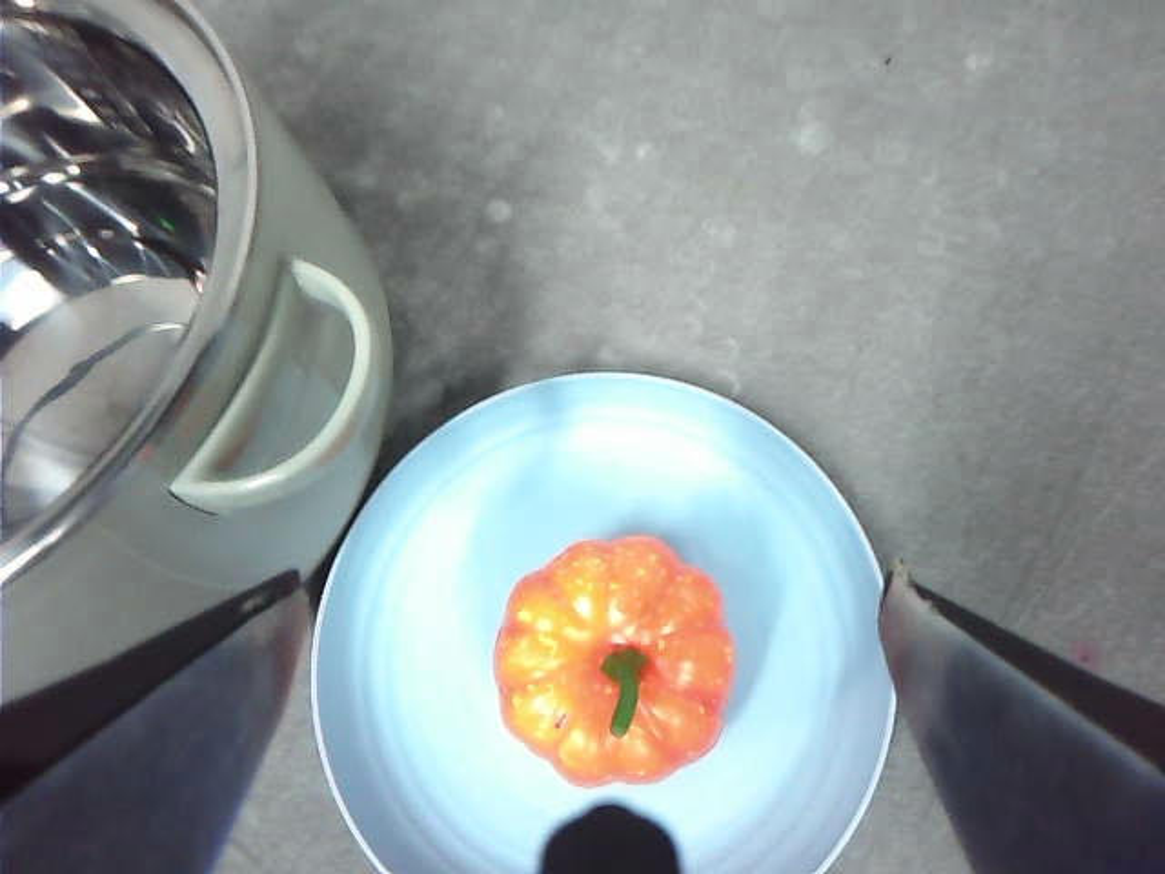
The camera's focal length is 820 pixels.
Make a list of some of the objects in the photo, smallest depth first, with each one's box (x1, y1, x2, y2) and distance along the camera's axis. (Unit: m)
- white metal pot: [0, 0, 391, 705], 0.207 m
- orange pumpkin: [495, 535, 734, 785], 0.248 m
- light blue plate: [313, 373, 894, 874], 0.296 m

